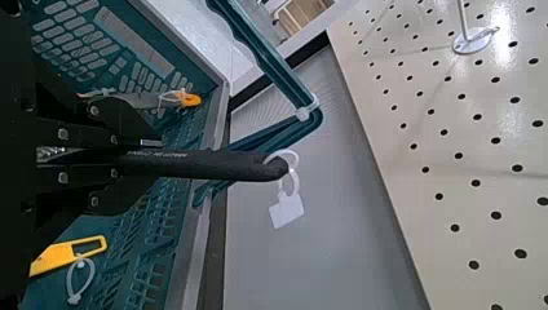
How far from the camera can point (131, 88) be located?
0.34 meters

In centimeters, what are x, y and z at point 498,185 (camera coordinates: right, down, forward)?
(17.3, 2.2, 21.5)

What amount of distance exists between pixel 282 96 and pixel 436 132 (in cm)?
30.0

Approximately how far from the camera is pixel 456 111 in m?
0.26

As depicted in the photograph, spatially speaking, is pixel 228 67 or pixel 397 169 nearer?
pixel 397 169

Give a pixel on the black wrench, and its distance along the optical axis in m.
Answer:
(220, 165), 0.129 m

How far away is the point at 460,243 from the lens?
0.21 meters

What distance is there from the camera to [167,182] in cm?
28.2

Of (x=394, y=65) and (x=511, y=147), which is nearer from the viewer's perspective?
(x=511, y=147)

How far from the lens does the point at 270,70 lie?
0.537 feet

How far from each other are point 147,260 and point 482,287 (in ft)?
0.82

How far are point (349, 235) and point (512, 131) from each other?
6.87 inches

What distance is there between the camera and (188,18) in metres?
2.09

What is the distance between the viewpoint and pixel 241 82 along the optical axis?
2.005 feet

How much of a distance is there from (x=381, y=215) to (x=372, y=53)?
0.22 metres

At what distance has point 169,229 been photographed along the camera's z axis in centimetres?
22.9

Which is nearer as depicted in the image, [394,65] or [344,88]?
[394,65]

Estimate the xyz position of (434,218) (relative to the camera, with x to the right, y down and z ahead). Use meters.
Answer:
(0.134, 0.052, 0.233)
